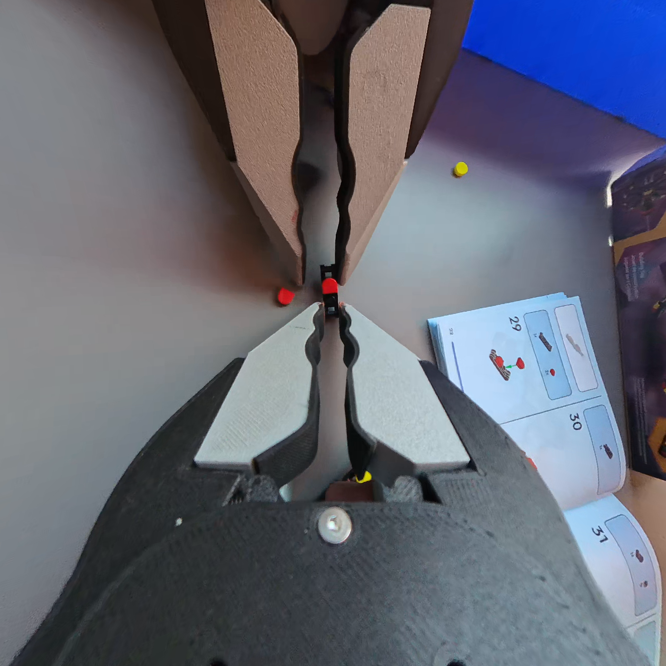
- How far is the spot at pixel (x=214, y=327) located from the spot at pixel (x=26, y=229)? I need it in millimetres. Answer in a sentence.
- A straight line from the spot at pixel (x=214, y=327) to the spot at pixel (x=26, y=229) would be 95 mm long.
- Depth estimate for the spot at pixel (x=214, y=327), please. I need it in millimetres. Answer in a sentence.
- The spot at pixel (x=214, y=327) has a depth from the camera of 144 mm.
- What depth would a depth sensor at the camera report for the spot at pixel (x=262, y=298)? I need it in millimetres. Answer in a sentence.
- Seen from the camera, the spot at pixel (x=262, y=298) lies at a depth of 149 mm.
- How far is the spot at pixel (x=429, y=92) from me, looking through this camera? I need it in millimetres. Answer in a sentence.
- The estimated depth of the spot at pixel (x=429, y=92) from the camera is 98 mm.
- How far into the scene is the spot at pixel (x=203, y=291), counting from the camera? I need it in millimetres. Answer in a sentence.
- Measured from the camera, the spot at pixel (x=203, y=291) is 144 mm away.
